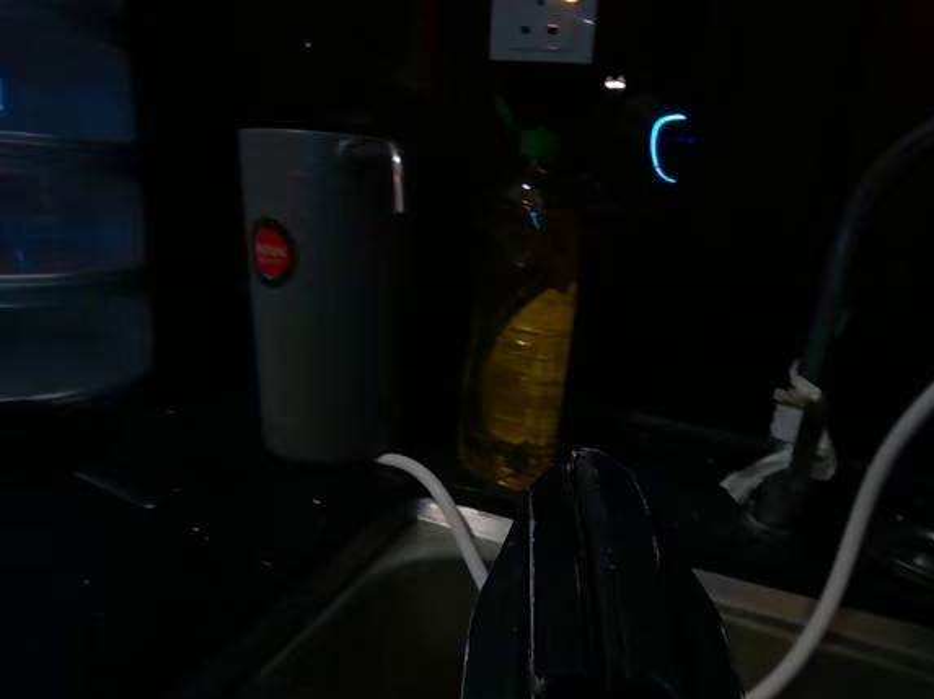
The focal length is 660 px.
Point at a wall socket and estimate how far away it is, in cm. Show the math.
Position in the image: (545, 25)
Edges: (491, 32), (594, 32)
Span in the image = 594 - 491 = 103 px
Actual span ≈ 7.5 cm
Distance = focal length × actual span / span in the image = 660 × 7.5 / 103 = 48.1 cm
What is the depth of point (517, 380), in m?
0.477
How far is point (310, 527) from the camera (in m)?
0.405
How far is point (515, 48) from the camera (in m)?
0.472
